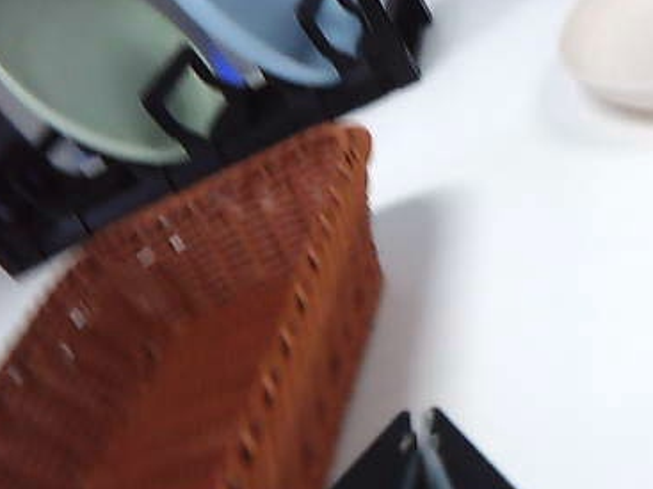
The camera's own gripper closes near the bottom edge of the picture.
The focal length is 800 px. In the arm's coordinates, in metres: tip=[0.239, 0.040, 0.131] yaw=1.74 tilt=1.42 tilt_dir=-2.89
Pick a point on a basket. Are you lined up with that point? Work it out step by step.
Basket: pixel (152, 431)
Where the gripper would land if it went straight down: below the picture
Error right in the picture ≈ -0.187 m
Error up in the picture ≈ 0.194 m
Picture right, in the arm's axes = (cos(yaw), sin(yaw)) = (cos(1.74), sin(1.74)) = (-0.168, 0.986)
Picture up, in the arm's axes = (-sin(yaw), cos(yaw)) = (-0.986, -0.168)
Move = error right × picture right + error up × picture up = -0.187 × (-0.168, 0.986) + 0.194 × (-0.986, -0.168) = (-0.160, -0.217) m
New position = tip + move = (0.239, 0.040) + (-0.160, -0.217) = (0.079, -0.177) m
Distance to move = √((-0.160)² + (-0.217)²) = 0.270 m
Lined up (within 0.02 m)? 0.270 ≥ 0.02, so no
